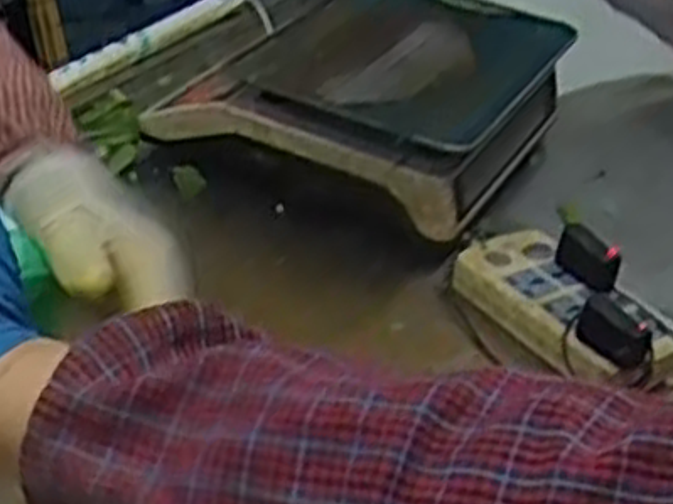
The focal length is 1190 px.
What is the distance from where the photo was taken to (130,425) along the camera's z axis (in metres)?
0.335

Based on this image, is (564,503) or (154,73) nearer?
(564,503)

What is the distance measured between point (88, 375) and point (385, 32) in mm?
865

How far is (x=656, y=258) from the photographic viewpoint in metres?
1.084

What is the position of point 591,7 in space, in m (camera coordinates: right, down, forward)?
(0.309, -0.297, 1.467)

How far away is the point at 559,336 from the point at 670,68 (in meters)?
0.551

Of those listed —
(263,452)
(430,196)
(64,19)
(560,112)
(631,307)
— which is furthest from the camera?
(64,19)

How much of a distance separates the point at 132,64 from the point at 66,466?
912mm

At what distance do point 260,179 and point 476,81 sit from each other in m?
0.242

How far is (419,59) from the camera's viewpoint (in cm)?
110.8

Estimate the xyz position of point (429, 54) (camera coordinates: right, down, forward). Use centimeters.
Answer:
(8.7, -18.6, 113.0)

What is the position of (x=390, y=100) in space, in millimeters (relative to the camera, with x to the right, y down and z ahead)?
(45, -128, 1014)

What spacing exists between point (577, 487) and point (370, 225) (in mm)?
748

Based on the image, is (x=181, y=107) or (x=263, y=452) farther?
(x=181, y=107)

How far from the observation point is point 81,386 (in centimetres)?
33.9

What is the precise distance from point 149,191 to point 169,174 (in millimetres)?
26

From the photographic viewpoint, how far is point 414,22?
119.6 centimetres

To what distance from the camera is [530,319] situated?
921mm

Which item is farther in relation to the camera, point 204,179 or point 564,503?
point 204,179

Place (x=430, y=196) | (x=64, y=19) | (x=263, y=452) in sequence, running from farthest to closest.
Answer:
(x=64, y=19)
(x=430, y=196)
(x=263, y=452)

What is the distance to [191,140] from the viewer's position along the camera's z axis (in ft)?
3.462

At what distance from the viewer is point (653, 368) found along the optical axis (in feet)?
2.803

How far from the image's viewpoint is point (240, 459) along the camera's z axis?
322mm
